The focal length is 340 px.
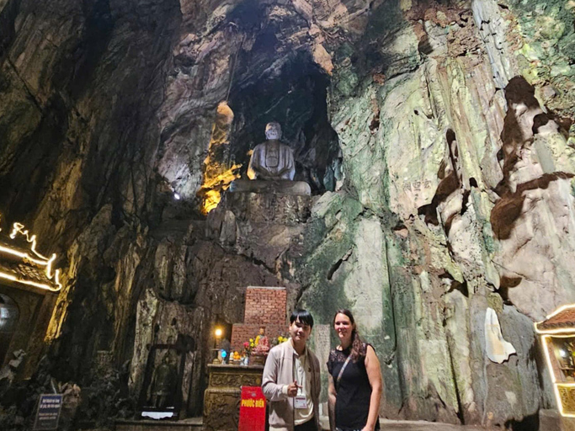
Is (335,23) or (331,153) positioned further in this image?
(331,153)

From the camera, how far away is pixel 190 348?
7766 millimetres

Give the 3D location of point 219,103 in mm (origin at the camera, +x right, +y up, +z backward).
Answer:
(-2556, 4188, -12979)

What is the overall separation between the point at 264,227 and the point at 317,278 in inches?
83.2

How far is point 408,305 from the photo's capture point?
7.24 m

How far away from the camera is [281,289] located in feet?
23.3

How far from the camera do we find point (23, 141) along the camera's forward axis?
6400mm

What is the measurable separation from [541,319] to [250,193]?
7276mm

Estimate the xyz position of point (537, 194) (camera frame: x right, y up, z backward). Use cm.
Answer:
(403, 33, -547)

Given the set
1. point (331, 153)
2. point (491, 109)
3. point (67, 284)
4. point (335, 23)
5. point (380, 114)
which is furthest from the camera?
point (331, 153)

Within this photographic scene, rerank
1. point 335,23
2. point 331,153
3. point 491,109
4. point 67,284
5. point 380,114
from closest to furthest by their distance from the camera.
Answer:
1. point 491,109
2. point 67,284
3. point 380,114
4. point 335,23
5. point 331,153

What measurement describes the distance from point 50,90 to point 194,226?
444 cm

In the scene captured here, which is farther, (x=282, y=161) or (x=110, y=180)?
(x=282, y=161)

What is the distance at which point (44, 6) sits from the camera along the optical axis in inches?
261

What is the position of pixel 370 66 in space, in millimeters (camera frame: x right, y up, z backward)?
(2388, 4277, -9804)

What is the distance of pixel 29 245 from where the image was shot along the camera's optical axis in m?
6.56

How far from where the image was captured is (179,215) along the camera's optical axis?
11.0m

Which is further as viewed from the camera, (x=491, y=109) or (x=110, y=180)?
(x=110, y=180)

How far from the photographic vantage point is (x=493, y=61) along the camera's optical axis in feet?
19.7

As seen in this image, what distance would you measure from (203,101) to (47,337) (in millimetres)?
8535

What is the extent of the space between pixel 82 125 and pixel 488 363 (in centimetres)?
928

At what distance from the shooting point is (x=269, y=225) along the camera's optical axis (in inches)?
373

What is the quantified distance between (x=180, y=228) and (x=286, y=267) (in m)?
3.38
